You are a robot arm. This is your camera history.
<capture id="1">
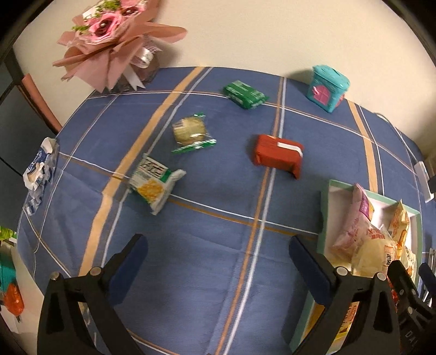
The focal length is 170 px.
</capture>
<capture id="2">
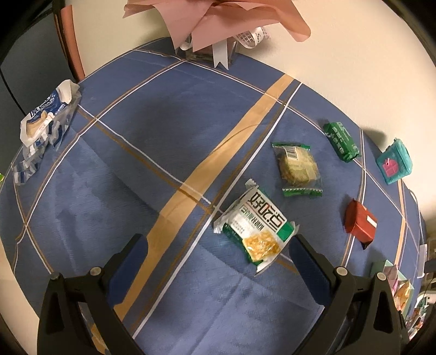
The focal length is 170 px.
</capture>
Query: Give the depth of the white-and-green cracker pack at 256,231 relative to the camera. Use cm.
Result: 15 cm.
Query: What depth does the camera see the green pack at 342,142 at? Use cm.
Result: 22 cm.
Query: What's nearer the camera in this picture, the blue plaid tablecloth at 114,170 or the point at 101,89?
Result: The blue plaid tablecloth at 114,170.
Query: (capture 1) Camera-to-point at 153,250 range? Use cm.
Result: 20 cm.
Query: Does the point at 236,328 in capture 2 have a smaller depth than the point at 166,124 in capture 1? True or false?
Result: True.
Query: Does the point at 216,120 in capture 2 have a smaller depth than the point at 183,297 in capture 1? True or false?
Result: False.
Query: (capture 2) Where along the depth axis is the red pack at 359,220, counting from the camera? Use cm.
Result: 17 cm.
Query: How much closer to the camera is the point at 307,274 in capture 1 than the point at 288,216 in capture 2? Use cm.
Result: 11 cm.
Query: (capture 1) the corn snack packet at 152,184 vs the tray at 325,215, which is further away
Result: The corn snack packet.
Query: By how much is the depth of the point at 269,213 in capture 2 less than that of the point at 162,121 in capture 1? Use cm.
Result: 14 cm.
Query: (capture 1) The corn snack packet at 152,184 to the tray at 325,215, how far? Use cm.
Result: 23 cm.
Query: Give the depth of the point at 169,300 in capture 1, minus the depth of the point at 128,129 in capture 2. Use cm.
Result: -3 cm.
